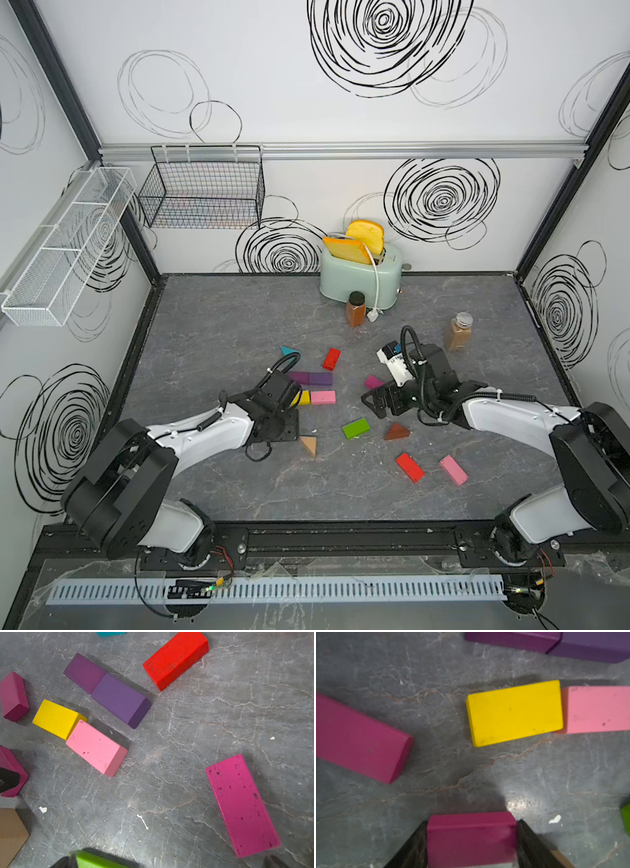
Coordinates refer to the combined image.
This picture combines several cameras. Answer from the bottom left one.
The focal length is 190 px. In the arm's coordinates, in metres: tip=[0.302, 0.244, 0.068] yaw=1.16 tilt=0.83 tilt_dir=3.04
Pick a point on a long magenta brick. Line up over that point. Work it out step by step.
Long magenta brick: at (242, 804)
Spot straight below the gripper: (195, 851)
Gap right in the image ≈ 0.037 m
Gap up in the image ≈ 0.031 m
Image right, in the arm's axes = (cos(yaw), sin(yaw)) = (cos(1.16), sin(1.16)) = (0.399, 0.917)
Image up, in the arm's axes = (-sin(yaw), cos(yaw)) = (-0.917, 0.399)
Move = gap right × image right + gap up × image up = 0.037 × (0.399, 0.917) + 0.031 × (-0.917, 0.399) = (-0.014, 0.046) m
Target = tip + move = (0.302, 0.244) + (-0.014, 0.046) = (0.288, 0.290) m
Distance to move = √((-0.014)² + 0.046²) = 0.048 m
Already lined up (within 0.02 m)? 0.048 ≥ 0.02, so no
